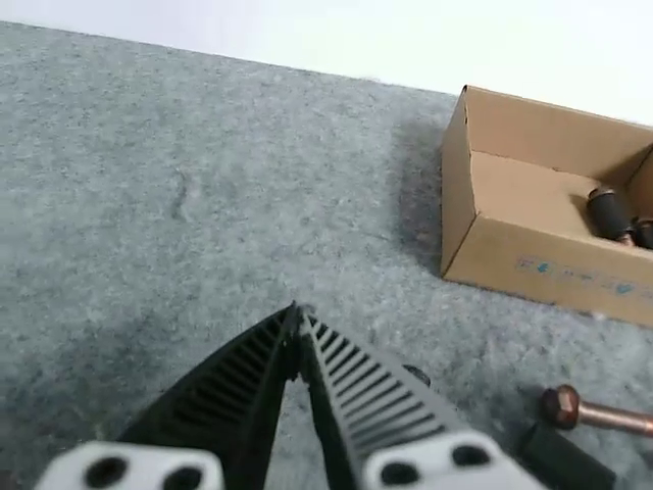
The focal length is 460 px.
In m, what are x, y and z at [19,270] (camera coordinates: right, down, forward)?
(-0.155, 0.012, 0.233)

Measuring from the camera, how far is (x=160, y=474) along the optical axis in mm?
70

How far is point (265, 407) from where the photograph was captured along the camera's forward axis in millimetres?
98

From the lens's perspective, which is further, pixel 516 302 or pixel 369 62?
pixel 369 62

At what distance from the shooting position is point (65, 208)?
0.876ft

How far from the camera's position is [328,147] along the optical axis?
0.348 m

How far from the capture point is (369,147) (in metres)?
0.355

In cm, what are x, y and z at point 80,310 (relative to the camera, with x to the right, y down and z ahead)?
(-11.8, 3.1, 22.2)

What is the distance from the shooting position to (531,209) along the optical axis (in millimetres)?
321

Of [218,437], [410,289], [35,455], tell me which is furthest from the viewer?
[410,289]

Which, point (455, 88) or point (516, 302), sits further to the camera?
point (455, 88)

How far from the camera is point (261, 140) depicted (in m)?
0.343

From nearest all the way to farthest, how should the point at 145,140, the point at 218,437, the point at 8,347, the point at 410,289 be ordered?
the point at 218,437 → the point at 8,347 → the point at 410,289 → the point at 145,140

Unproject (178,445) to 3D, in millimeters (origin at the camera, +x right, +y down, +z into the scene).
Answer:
(-26, 34, 79)

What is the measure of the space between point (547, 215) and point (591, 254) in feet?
0.304

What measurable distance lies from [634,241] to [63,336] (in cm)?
33.2

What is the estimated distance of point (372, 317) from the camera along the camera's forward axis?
0.241 m

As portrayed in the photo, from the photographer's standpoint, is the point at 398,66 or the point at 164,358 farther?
the point at 398,66

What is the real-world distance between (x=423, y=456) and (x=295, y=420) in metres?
0.133

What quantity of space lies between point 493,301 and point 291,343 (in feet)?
0.565

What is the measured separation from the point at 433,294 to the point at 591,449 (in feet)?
0.331

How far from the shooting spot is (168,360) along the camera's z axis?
209mm

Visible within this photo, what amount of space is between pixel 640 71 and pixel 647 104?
0.123ft
